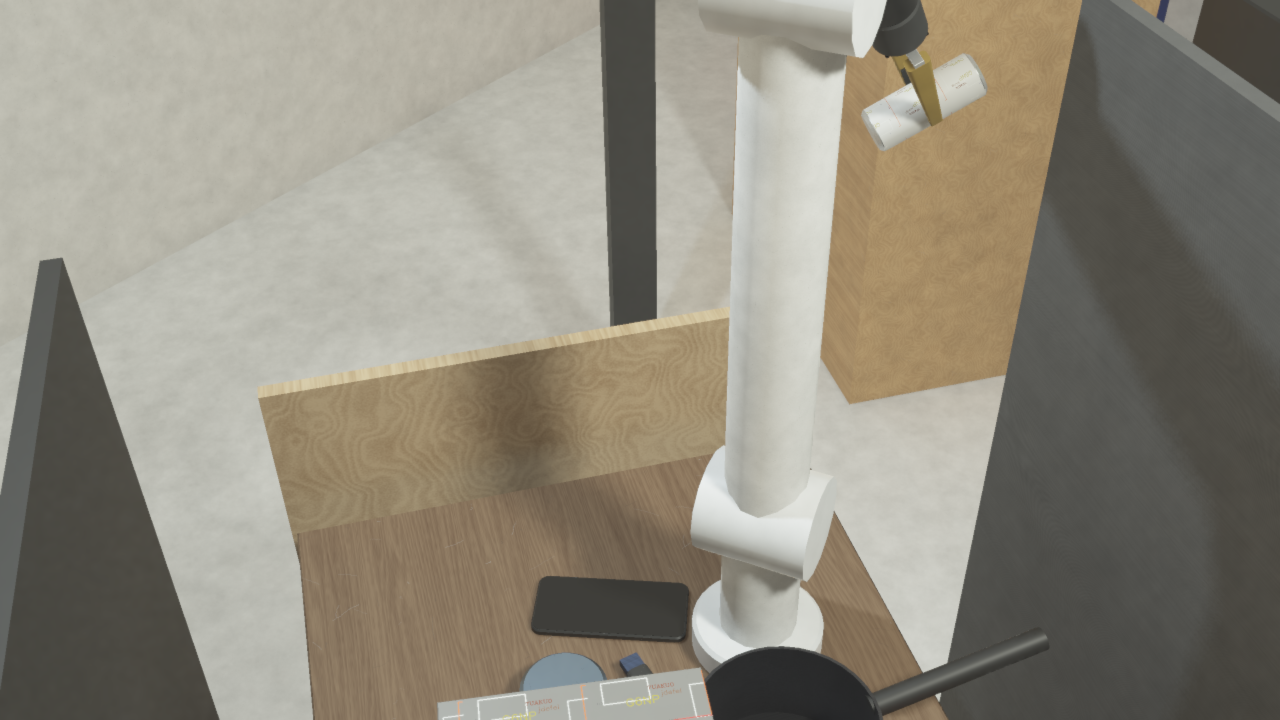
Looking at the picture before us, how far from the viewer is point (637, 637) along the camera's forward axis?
1.337 m

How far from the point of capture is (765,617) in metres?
1.259

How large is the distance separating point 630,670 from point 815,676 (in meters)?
0.185

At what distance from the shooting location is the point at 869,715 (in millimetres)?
1179

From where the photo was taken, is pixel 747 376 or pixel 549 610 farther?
pixel 549 610

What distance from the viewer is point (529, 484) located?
1577 millimetres

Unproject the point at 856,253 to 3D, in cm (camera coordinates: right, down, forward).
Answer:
(45.7, -22.5, 276.4)

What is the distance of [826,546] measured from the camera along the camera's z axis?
1.443m

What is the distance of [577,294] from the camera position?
3324 mm

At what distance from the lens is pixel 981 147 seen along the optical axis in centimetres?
262.7

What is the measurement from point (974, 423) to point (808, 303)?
1981mm

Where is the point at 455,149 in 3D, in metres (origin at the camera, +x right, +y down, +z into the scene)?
(-0.553, -0.631, 3.926)

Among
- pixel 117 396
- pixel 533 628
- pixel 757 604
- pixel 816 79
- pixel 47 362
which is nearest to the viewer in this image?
pixel 816 79

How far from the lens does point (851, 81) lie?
2.632 m

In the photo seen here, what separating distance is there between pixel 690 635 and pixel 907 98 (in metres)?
0.633

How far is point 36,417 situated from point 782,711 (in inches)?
28.27

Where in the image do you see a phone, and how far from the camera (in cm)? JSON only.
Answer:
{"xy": [611, 609], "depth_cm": 136.5}

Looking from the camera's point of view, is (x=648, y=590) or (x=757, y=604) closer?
(x=757, y=604)
